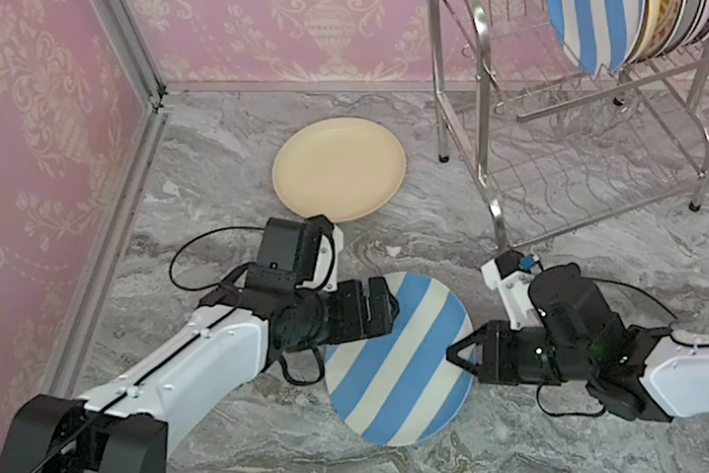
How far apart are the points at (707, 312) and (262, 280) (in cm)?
58.6
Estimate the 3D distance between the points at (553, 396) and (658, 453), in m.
0.136
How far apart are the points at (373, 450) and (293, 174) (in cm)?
43.0
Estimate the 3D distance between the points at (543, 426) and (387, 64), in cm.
64.6
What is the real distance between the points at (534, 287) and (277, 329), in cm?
25.2
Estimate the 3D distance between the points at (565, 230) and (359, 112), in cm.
42.3
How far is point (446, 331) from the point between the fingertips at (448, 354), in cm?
2.8
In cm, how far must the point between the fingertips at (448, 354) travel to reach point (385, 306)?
10.3
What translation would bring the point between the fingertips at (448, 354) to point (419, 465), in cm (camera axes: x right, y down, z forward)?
-3.4, 12.6, -1.4
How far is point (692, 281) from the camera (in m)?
1.003
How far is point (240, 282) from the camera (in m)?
0.722
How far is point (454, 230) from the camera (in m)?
1.058
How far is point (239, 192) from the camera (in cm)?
110.0
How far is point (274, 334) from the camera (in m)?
0.654
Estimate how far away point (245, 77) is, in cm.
127.0
